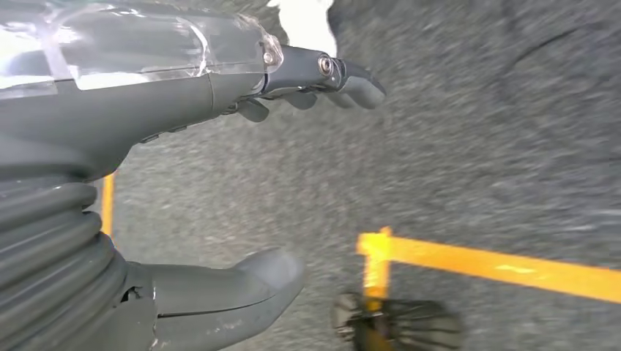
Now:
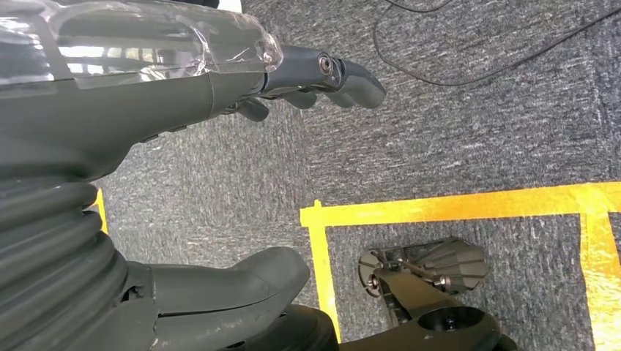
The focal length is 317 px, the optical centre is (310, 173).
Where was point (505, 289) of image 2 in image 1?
out of view
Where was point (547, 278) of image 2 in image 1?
out of view
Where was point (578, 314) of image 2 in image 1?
out of view
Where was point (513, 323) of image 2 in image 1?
out of view
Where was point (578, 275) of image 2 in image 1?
out of view
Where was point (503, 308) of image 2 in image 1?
out of view
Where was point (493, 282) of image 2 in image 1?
out of view
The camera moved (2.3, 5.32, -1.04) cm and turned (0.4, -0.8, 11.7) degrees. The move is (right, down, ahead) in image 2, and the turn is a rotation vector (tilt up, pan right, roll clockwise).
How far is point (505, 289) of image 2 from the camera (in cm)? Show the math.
In image 1: out of view, so can't triangulate
Depth ≈ 46.7 cm
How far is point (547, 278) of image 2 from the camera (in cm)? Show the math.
In image 1: out of view, so can't triangulate
Depth ≈ 44.2 cm
